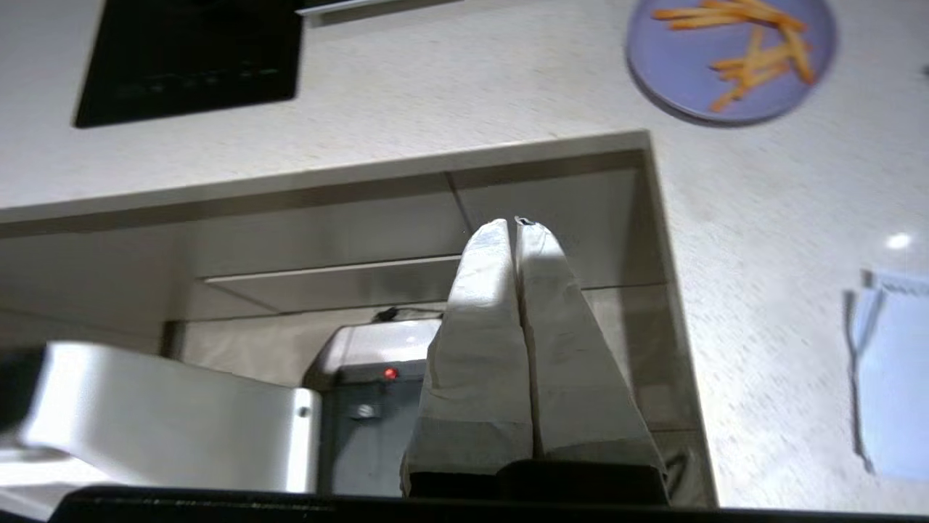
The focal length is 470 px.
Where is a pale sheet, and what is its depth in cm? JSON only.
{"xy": [892, 370], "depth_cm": 37.4}
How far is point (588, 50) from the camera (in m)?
0.499
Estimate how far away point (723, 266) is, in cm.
42.4
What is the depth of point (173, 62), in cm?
63.3
